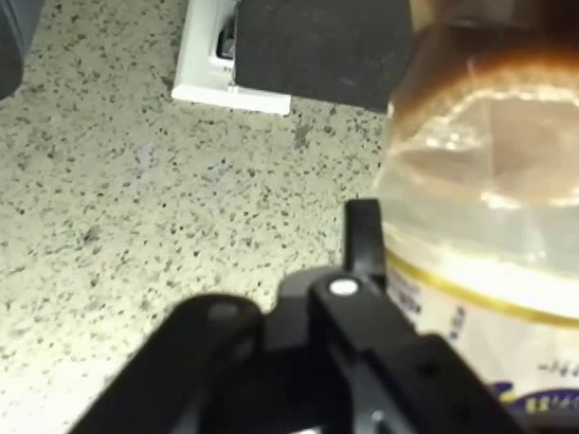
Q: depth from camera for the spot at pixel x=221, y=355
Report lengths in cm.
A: 10.8 cm
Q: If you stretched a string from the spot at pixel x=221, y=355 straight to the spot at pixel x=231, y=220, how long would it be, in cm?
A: 33.3 cm
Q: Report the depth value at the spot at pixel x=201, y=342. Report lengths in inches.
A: 4.4 in
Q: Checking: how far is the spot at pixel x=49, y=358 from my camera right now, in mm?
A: 417 mm
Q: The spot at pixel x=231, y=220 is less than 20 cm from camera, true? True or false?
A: false
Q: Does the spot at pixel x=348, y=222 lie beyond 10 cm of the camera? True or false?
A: true
